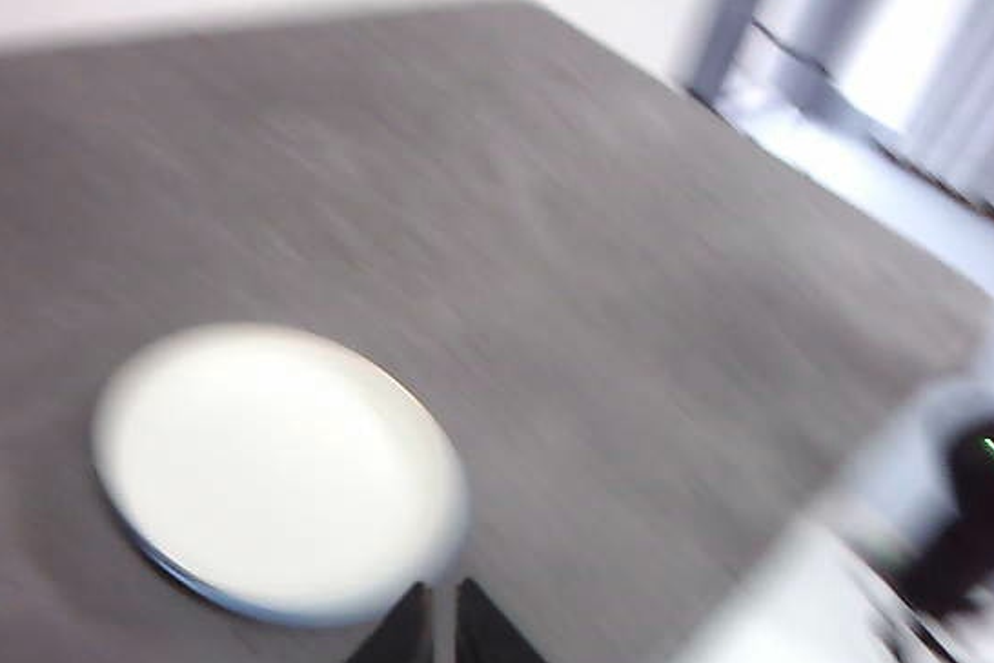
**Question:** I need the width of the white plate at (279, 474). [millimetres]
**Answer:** roughly 247 millimetres

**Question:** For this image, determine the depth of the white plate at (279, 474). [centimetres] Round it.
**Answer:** Roughly 51 centimetres.

